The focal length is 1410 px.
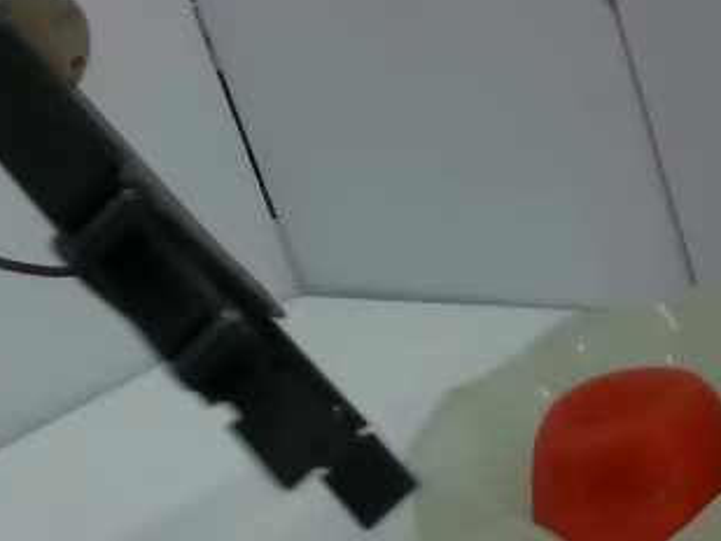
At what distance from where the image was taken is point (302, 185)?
38.79 inches

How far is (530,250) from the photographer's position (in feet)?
2.697

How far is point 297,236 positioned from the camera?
3.342ft

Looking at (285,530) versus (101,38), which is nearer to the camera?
(285,530)

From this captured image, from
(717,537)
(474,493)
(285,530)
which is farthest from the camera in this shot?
(285,530)

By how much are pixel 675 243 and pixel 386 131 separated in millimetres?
219

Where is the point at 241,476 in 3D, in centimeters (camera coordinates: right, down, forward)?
(-6.3, 10.9, 73.9)

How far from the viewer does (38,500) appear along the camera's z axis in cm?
81.1

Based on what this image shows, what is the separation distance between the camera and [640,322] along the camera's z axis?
60.2 cm

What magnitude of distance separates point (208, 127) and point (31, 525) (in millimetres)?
351

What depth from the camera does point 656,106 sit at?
2.297ft

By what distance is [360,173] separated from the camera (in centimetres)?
92.2

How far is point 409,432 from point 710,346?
7.06 inches

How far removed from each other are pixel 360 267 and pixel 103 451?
224 millimetres

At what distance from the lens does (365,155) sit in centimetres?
90.8

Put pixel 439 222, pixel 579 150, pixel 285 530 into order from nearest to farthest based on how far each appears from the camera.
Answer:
pixel 285 530, pixel 579 150, pixel 439 222

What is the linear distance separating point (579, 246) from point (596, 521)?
1.049 feet

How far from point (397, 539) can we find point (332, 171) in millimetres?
387

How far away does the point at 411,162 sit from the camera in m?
0.874

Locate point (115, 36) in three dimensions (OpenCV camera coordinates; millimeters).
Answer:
(-168, -160, 969)

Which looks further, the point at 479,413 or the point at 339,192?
the point at 339,192

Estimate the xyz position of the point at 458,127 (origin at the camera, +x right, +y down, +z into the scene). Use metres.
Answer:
(0.056, -0.082, 0.824)

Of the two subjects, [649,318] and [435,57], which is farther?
[435,57]
